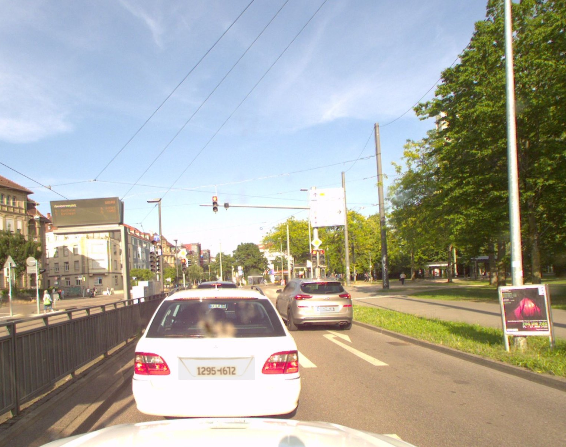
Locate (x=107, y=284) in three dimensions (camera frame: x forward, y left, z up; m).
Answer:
(69.70, 37.21, -12.21)

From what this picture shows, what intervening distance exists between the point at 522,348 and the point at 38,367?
796cm

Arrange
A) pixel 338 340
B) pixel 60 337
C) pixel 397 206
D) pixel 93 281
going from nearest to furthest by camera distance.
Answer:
pixel 60 337, pixel 338 340, pixel 397 206, pixel 93 281

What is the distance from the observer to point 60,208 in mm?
7944

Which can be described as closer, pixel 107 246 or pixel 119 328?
pixel 119 328

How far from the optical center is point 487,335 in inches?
337

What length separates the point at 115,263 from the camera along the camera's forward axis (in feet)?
242

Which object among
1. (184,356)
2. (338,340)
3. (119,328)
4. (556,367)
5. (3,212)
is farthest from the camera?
(3,212)

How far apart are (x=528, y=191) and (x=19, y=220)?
180 ft

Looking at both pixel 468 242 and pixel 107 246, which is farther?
pixel 107 246

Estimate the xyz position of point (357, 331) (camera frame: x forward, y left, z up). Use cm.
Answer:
(1089, -214, -320)

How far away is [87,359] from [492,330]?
8.73 m

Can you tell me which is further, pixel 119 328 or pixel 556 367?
pixel 119 328

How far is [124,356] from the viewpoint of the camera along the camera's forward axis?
626cm

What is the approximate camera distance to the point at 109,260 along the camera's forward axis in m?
70.8

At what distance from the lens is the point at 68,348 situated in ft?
14.2

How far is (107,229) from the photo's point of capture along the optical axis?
805 cm

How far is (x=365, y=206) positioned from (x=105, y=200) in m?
26.4

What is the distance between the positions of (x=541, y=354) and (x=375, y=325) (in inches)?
192

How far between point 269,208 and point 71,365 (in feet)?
52.1

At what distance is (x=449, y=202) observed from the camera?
17168 mm

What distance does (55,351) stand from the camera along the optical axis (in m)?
3.94

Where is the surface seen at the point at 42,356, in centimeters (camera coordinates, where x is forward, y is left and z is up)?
(362, 282, -151)
